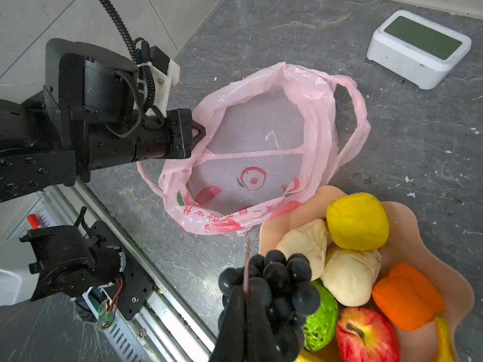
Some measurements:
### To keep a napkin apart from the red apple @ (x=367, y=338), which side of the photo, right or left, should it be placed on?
left

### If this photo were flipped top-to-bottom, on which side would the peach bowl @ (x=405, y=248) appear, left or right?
right

